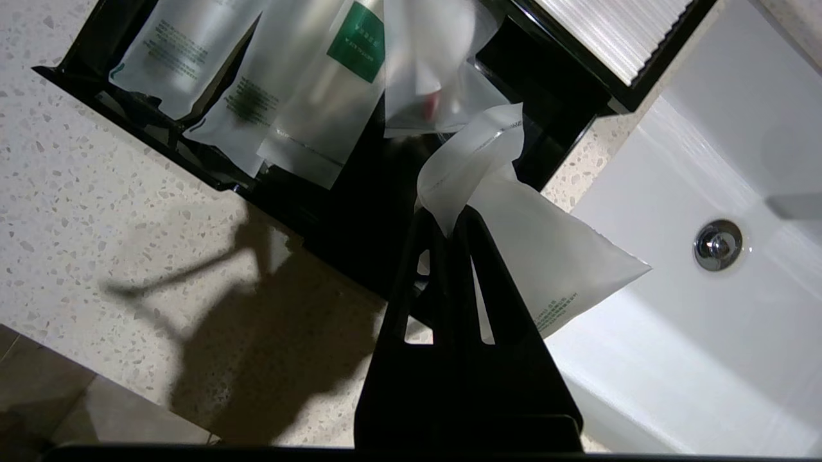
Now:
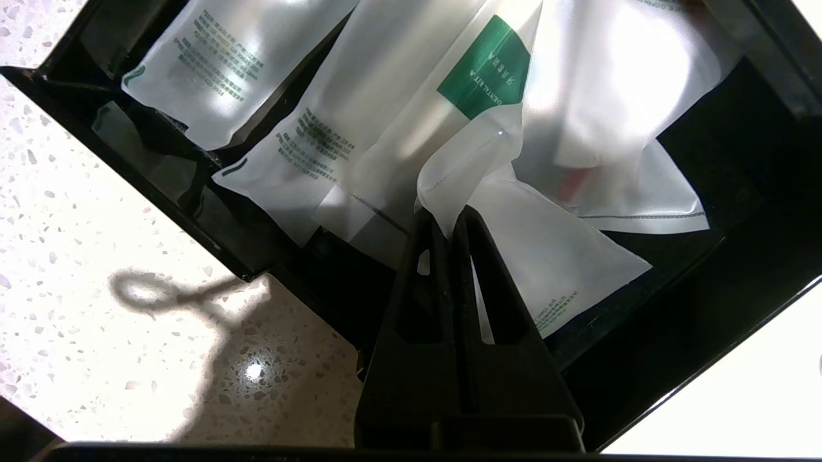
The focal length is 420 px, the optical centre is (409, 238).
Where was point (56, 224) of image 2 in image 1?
[64, 195]
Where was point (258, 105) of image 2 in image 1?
[208, 81]
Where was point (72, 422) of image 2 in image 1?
[96, 353]
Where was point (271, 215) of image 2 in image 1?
[228, 155]
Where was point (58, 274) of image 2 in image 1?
[70, 235]
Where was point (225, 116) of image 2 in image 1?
[186, 91]
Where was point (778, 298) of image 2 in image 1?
[563, 154]
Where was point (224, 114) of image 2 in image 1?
[185, 89]
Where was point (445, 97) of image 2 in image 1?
[333, 58]
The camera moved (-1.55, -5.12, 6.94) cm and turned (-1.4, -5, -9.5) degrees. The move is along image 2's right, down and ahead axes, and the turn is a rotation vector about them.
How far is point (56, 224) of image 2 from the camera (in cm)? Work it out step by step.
Match in image 1: (64, 195)
Lens distortion: small
Corrected for the turn = (64, 195) rotated by (1.4, 5, 9.5) degrees = (132, 137)
Disparity in y = 137 - 224 = -87 px
Pixels from centre = 137 - 238 = -101 px
Depth = (focal length · move down - pixels from centre · move ahead) / disparity = (420 · (-5.12) - (-101) · 6.94) / (-87) = (-2150.4 - (-700.94)) / (-87) = -1449.46 / (-87) = 16.7 cm
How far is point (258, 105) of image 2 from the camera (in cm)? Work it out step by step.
Match in image 1: (208, 81)
Lens distortion: small
Corrected for the turn = (208, 81) rotated by (1.4, 5, 9.5) degrees = (278, 47)
Disparity in y = 47 - 105 = -58 px
Pixels from centre = 47 - 238 = -191 px
Depth = (focal length · move down - pixels from centre · move ahead) / disparity = (420 · (-5.12) - (-191) · 6.94) / (-58) = (-2150.4 - (-1325.54)) / (-58) = -824.86 / (-58) = 14.2 cm
